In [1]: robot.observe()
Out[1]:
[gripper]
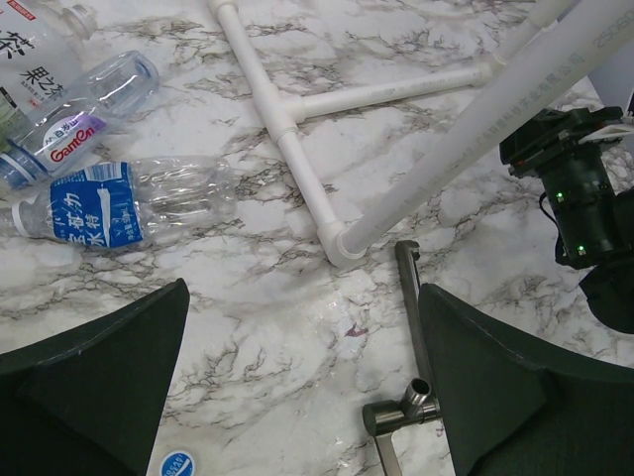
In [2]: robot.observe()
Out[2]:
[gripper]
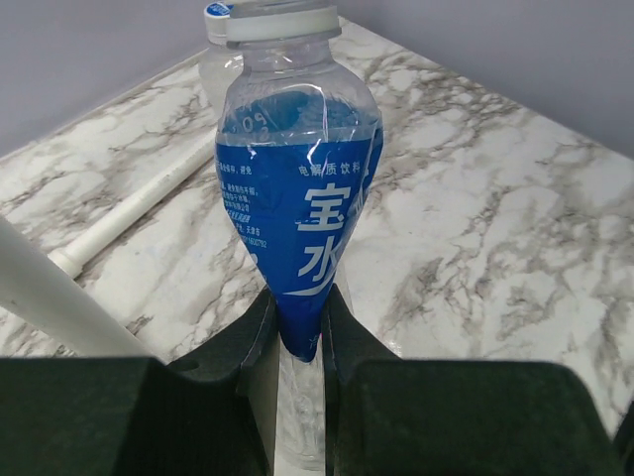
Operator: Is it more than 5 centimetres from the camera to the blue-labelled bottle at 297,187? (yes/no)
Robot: Yes.
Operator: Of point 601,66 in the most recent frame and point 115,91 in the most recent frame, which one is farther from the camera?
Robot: Point 115,91 in the most recent frame.
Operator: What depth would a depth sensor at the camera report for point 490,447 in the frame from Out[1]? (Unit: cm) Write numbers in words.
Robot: Nine centimetres.
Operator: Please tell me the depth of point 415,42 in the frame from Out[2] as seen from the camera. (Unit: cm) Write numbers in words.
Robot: Sixty-six centimetres.
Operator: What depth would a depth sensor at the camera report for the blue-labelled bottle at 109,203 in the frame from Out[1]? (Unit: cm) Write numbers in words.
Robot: Thirty-six centimetres.
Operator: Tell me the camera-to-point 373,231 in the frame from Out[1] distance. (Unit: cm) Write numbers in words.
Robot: Thirty-four centimetres.
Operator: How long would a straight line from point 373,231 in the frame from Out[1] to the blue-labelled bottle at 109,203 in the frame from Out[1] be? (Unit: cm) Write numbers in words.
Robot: Twenty-four centimetres.
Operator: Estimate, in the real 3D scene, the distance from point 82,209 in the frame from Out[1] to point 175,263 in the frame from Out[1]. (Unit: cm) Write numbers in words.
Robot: Ten centimetres.
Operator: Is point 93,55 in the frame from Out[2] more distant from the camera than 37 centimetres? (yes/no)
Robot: Yes.
